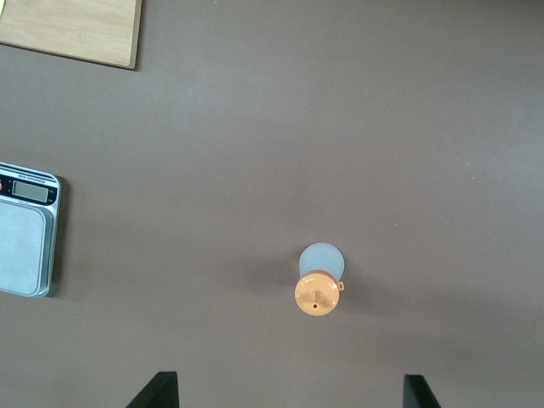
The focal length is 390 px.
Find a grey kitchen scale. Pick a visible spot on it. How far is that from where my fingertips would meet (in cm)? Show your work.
Where the fingertips would meet: pixel (294, 382), depth ≈ 16.4 cm
Grey kitchen scale: pixel (29, 192), depth ≈ 59.3 cm
Forward = object depth − fingertip depth = 59.3 − 16.4 = 42.9 cm
Right of the fingertips ≈ -43.8 cm
Down from the fingertips ≈ -13.6 cm
Straight-line distance = √(forward² + right² + down²) = √(42.9² + (-43.8)² + (-13.6)²) = 62.8 cm
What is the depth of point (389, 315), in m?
0.63
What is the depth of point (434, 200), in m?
0.59
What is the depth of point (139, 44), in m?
0.57
